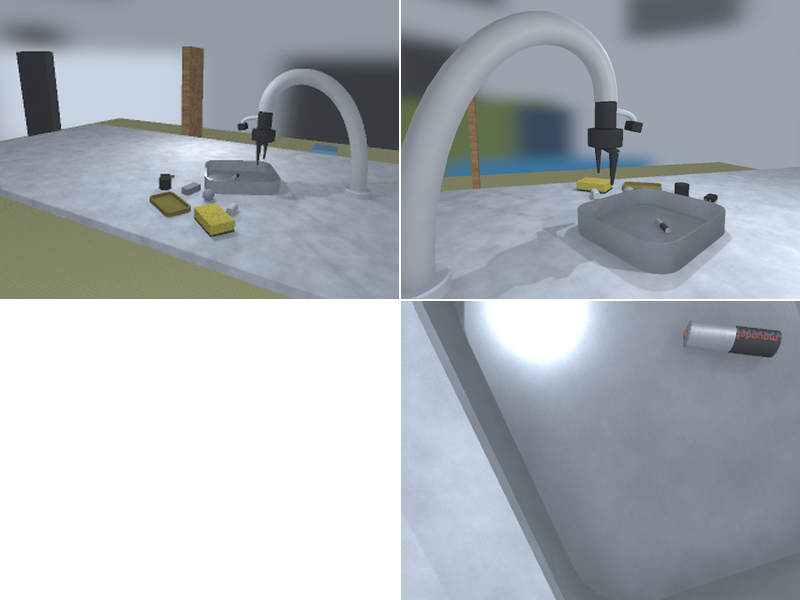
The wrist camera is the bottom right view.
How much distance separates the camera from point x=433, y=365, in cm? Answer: The depth is 21.1 centimeters.
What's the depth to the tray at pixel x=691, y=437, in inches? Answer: Estimated at 8.4 inches.
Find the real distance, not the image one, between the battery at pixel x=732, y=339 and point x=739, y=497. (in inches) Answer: Approximately 3.8 inches.
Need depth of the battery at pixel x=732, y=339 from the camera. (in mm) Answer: The battery at pixel x=732, y=339 sits about 194 millimeters away.
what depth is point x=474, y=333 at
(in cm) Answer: It's roughly 20.6 centimeters from the lens.
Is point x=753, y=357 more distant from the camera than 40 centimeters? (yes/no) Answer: no
